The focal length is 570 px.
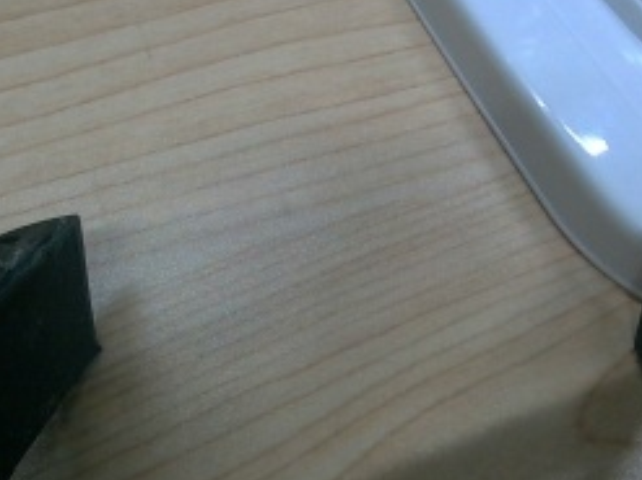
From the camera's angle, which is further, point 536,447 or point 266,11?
point 266,11

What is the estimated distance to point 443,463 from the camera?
91 millimetres

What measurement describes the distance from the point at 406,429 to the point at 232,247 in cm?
4.4

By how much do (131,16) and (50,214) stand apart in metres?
0.05

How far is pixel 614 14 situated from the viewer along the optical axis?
124 millimetres

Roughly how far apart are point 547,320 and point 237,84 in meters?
0.08

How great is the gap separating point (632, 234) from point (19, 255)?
3.47 inches

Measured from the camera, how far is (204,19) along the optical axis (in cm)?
12.6

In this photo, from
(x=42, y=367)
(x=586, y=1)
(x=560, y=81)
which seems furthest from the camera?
(x=586, y=1)

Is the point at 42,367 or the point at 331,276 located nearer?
the point at 42,367

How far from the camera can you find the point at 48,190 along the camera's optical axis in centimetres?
10.9

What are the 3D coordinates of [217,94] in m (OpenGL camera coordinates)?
(-0.022, 0.031, -0.118)

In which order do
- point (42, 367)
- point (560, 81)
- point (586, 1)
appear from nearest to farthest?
1. point (42, 367)
2. point (560, 81)
3. point (586, 1)

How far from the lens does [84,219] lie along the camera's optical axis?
0.11m

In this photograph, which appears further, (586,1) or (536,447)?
(586,1)

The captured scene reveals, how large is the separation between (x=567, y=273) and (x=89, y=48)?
10.9 centimetres

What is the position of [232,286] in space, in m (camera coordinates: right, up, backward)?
(-0.016, -0.008, -0.102)

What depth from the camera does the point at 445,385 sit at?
9.6 centimetres

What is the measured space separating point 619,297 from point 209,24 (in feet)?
0.33

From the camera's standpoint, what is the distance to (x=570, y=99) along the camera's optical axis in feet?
0.32

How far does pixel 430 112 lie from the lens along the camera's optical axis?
11.7cm

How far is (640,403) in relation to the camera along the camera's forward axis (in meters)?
0.10

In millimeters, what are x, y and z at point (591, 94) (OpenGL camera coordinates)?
(47, 25, -97)
